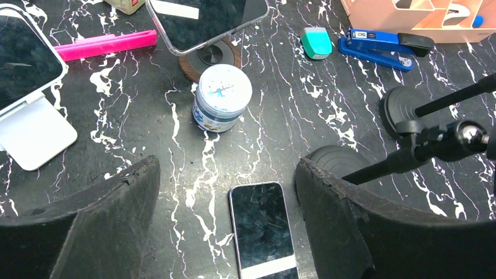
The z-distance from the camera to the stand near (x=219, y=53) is 40.2 cm.
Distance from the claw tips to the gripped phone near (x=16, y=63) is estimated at 22.9 cm.
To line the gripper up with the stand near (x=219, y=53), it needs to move 1.6 cm left.
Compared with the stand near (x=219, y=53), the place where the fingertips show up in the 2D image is lower.
